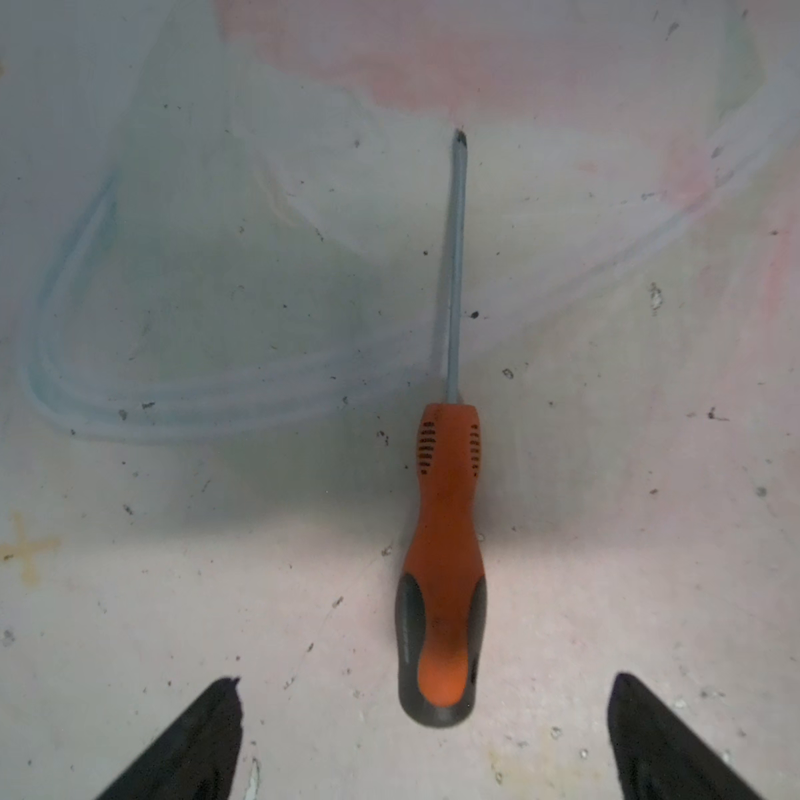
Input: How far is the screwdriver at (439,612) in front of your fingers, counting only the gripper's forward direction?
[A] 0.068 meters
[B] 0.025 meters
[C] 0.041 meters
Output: B
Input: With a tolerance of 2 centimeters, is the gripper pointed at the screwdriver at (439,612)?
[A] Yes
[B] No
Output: A
